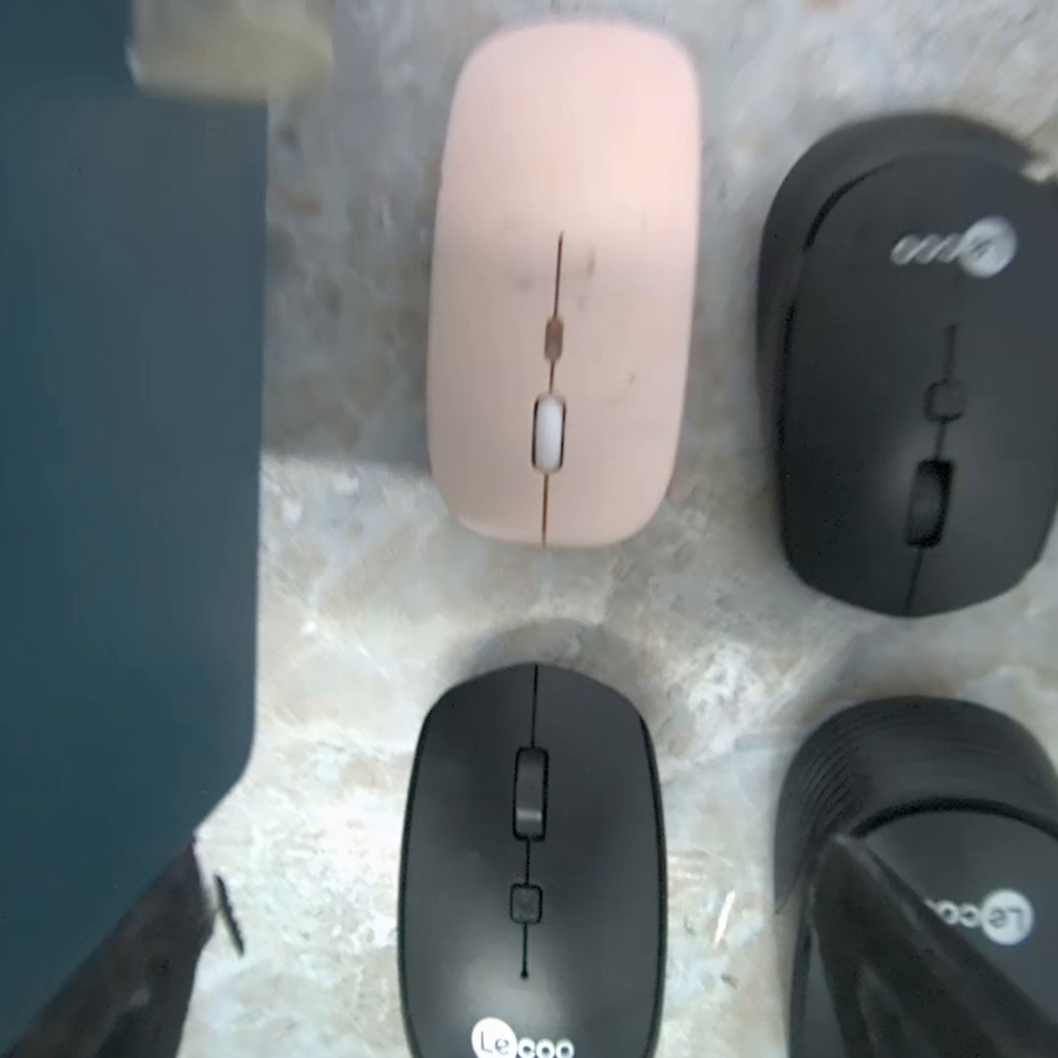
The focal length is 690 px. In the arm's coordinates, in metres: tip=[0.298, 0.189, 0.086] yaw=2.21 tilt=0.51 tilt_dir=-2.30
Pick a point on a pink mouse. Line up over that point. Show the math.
Pink mouse: at (565, 296)
Where the gripper would land: (559, 745)
Error right in the image ≈ 0.002 m
Error up in the image ≈ 0.088 m
Image right, in the arm's axes = (cos(yaw), sin(yaw)) = (cos(2.21), sin(2.21)) = (-0.597, 0.803)
Image up, in the arm's axes = (-sin(yaw), cos(yaw)) = (-0.803, -0.597)
Move = error right · image right + error up · image up = 0.002 · (-0.597, 0.803) + 0.088 · (-0.803, -0.597) = (-0.072, -0.051) m
Goal = tip + move = (0.298, 0.189) + (-0.072, -0.051) = (0.226, 0.138) m
Length of the move = √((-0.072)² + (-0.051)²) = 0.088 m
Lined up before moving (within 0.02 m)? 0.088 ≥ 0.02, so no
